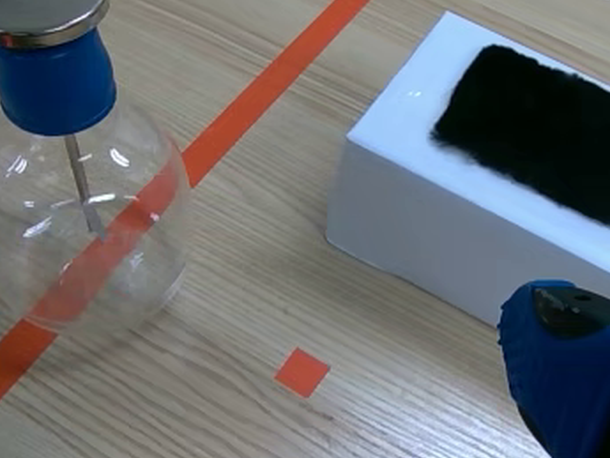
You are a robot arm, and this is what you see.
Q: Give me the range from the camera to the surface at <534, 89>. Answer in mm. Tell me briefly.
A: That's 333 mm.
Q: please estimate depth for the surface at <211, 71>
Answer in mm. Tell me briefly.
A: About 437 mm.
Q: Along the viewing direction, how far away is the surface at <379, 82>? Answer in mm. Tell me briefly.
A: 446 mm.
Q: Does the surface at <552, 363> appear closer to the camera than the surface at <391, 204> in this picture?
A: yes
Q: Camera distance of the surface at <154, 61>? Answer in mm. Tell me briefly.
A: Its depth is about 437 mm.
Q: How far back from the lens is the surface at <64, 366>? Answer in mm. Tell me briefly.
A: Somewhere near 313 mm.
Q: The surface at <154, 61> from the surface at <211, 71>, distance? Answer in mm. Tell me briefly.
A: ~36 mm
